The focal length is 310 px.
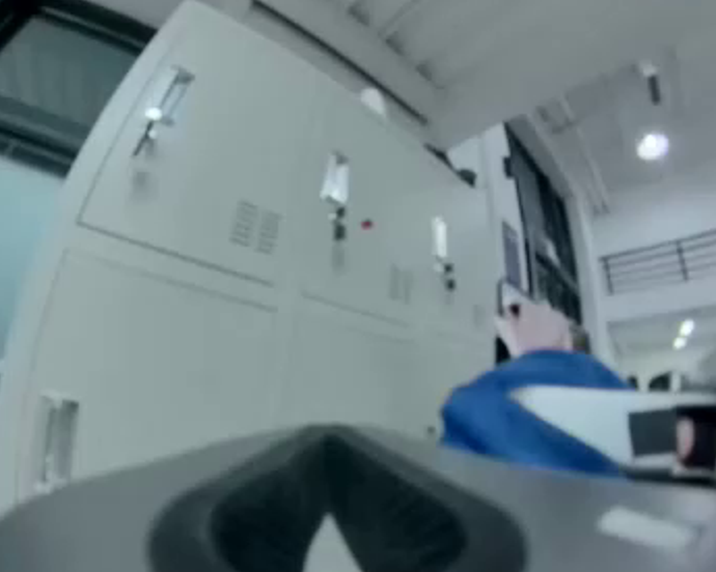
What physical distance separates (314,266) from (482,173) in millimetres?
2036

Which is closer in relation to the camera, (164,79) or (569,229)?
(164,79)

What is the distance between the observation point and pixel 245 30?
0.44 m

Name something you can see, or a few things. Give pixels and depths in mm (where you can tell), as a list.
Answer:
- cloth (494, 407)
- lockers (216, 260): 361 mm

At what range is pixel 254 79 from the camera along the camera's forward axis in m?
0.44

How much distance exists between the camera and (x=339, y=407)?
1.469 feet

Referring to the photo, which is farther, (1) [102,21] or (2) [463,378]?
(1) [102,21]

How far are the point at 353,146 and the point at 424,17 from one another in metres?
1.27

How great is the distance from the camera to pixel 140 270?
299mm

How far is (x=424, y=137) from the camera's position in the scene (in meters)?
1.64

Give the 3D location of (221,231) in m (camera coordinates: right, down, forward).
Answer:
(-0.174, -0.070, 0.370)

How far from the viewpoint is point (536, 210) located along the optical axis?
4177 millimetres

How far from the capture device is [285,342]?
407mm

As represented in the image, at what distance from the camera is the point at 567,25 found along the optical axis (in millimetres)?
1047

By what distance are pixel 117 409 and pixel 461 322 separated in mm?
657

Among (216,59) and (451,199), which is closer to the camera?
(216,59)

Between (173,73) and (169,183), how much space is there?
18.2 cm

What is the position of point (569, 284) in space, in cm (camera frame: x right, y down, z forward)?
(329.0, 1.0, 446.8)
